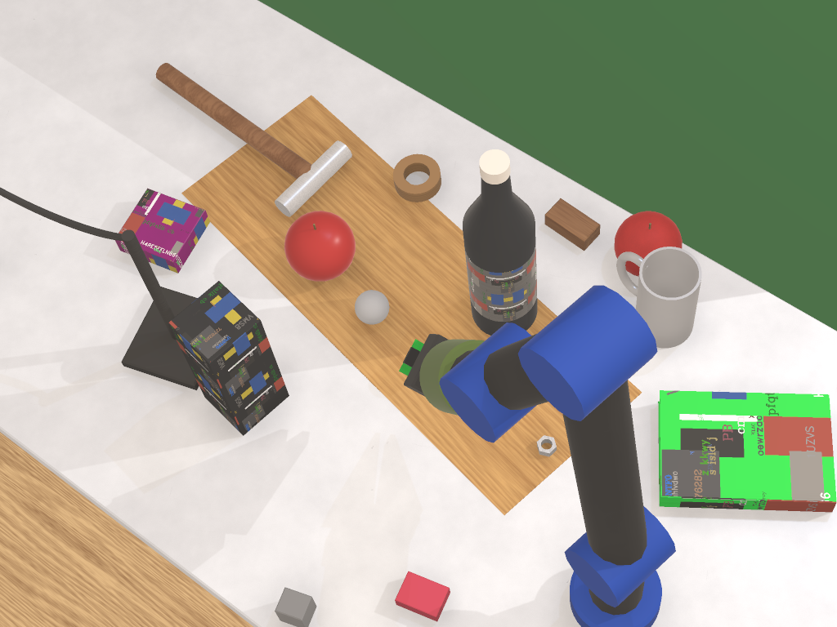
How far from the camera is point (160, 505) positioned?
1619 mm

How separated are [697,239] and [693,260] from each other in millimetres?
717

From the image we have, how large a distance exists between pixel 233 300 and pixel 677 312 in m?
0.473

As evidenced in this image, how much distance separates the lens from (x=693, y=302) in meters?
1.587

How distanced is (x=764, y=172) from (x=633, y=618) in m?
0.787

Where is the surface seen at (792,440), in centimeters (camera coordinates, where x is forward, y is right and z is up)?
(156.3, 39.6, -13.5)

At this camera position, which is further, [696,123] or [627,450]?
[696,123]

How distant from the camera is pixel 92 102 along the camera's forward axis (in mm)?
1892

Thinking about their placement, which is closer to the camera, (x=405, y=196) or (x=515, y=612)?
(x=515, y=612)

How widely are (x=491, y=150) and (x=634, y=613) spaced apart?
19.12 inches

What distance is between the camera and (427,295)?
1.716m

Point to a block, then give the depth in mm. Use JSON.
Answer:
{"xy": [295, 608], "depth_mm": 1513}

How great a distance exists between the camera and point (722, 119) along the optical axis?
6.551 ft

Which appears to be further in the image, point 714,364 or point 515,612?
point 714,364

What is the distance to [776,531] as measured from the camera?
1.548 meters

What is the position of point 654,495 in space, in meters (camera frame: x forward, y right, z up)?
(1.577, 0.252, -0.195)

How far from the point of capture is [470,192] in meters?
1.779

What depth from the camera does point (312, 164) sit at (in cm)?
179.1
